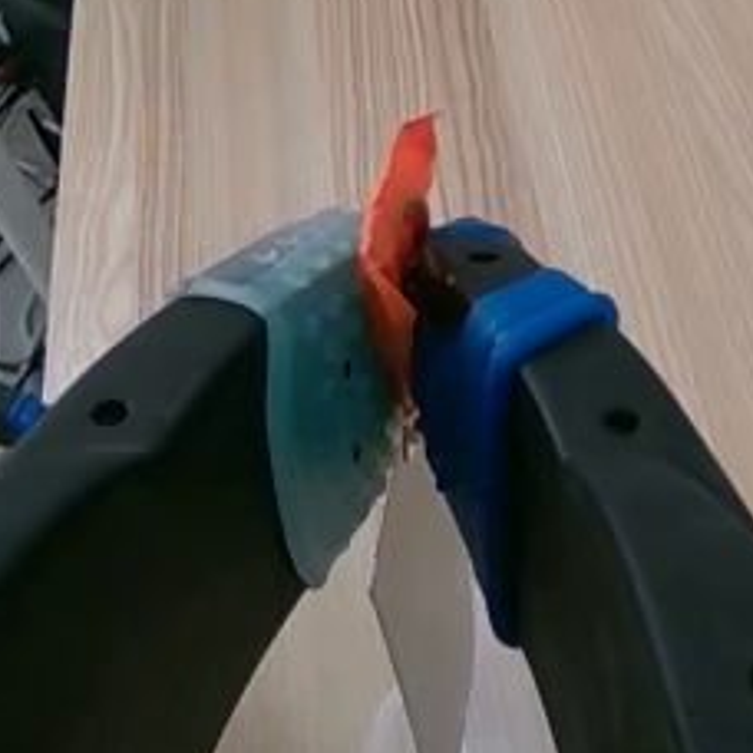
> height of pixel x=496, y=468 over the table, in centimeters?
about 30.5 cm
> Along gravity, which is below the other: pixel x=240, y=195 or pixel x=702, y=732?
pixel x=240, y=195
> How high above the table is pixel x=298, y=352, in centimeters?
about 30.9 cm
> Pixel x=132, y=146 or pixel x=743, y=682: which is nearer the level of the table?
pixel x=132, y=146
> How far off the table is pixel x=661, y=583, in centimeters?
about 32.5 cm
